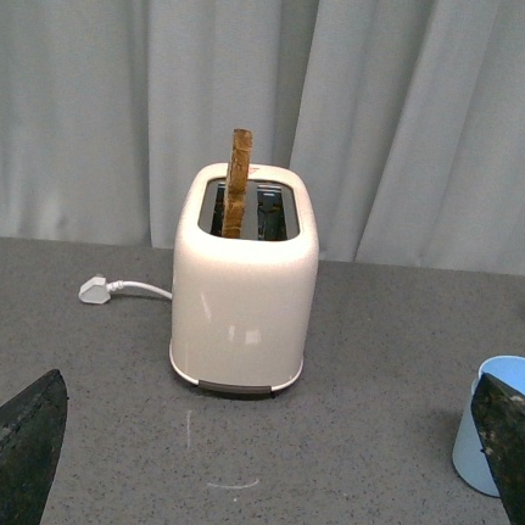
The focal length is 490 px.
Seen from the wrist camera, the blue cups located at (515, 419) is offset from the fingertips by 4.2 centimeters right.
